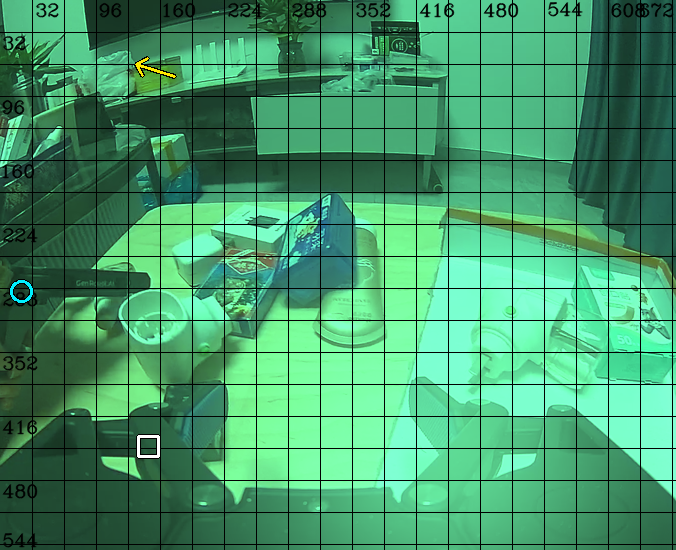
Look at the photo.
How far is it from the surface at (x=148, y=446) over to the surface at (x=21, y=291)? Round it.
approx. 0.19 m

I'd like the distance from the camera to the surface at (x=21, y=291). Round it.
approx. 0.17 m

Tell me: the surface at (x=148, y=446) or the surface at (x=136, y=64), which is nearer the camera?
the surface at (x=148, y=446)

